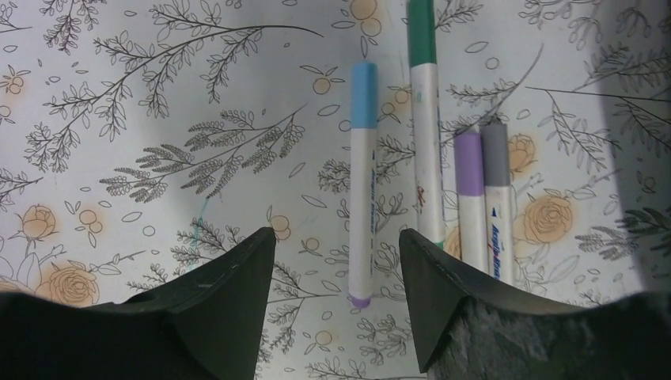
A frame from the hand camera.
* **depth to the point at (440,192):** 6.6 inches
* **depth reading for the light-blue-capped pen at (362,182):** 6.6 inches
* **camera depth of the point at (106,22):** 6.4 inches
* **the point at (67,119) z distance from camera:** 6.7 inches
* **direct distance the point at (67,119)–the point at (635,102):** 11.3 inches
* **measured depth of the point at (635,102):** 6.8 inches
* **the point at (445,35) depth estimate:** 6.5 inches
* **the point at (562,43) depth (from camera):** 6.6 inches
